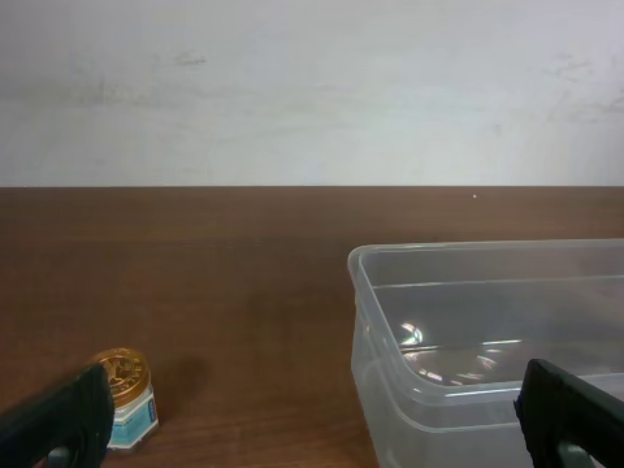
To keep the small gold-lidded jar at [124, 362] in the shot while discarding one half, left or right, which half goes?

Right

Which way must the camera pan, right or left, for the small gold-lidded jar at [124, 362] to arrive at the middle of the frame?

Left

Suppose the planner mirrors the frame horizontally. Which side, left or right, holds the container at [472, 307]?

Left

